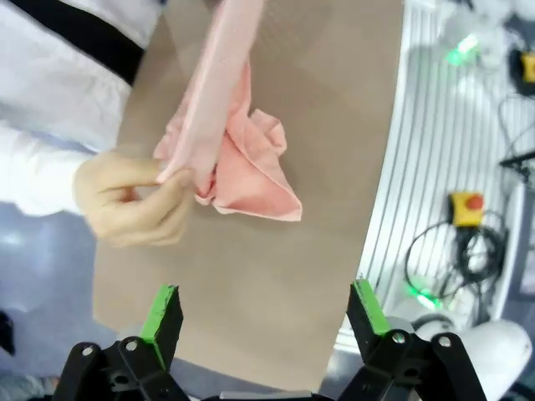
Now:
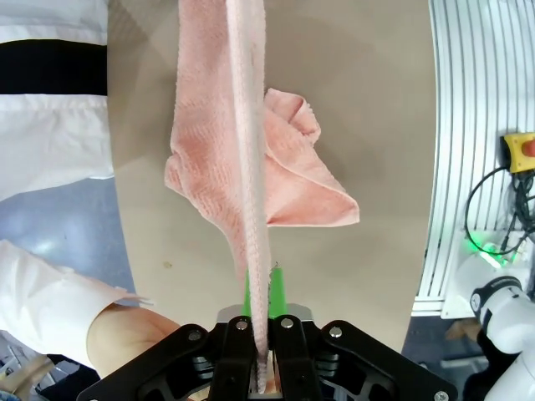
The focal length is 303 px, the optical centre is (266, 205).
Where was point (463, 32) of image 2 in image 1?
[427, 103]
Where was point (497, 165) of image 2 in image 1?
[442, 219]
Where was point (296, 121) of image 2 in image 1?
[269, 135]
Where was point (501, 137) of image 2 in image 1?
[449, 195]
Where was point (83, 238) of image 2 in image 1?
[55, 233]
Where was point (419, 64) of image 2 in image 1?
[375, 113]
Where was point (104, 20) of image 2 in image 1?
[149, 29]
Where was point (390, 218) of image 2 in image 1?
[331, 232]
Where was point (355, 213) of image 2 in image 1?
[298, 213]
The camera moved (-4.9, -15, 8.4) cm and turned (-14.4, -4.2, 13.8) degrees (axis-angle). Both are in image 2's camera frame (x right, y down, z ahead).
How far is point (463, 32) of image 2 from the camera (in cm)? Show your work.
Match in image 1: (427, 103)
Lens distortion: too large to triangulate
Estimated depth ≈ 46.9 cm
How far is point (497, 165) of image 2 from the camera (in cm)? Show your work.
Match in image 1: (442, 219)
Lens distortion: too large to triangulate
Estimated depth ≈ 53.5 cm
